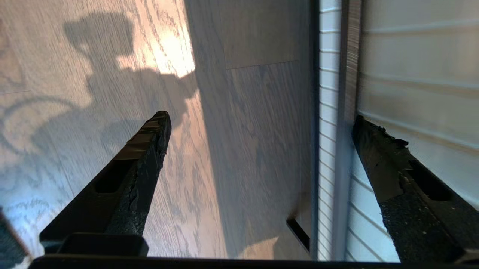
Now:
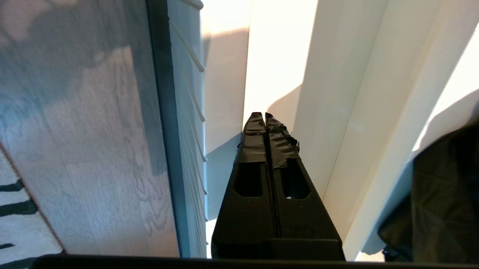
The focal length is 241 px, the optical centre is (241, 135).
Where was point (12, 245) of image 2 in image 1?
out of view
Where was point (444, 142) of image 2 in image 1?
out of view
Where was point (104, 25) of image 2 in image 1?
[147, 100]
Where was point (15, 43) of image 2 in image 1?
[51, 136]
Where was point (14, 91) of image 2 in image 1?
[49, 191]
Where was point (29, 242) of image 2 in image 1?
out of view
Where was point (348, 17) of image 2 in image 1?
out of view
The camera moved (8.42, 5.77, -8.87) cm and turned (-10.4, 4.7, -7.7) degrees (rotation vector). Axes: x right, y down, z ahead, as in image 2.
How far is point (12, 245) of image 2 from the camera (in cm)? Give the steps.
In image 1: out of view, so can't triangulate
Depth by eye ~ 56.3 cm
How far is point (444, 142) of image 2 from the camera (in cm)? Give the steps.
In image 1: out of view, so can't triangulate
Depth by eye ~ 15.6 cm
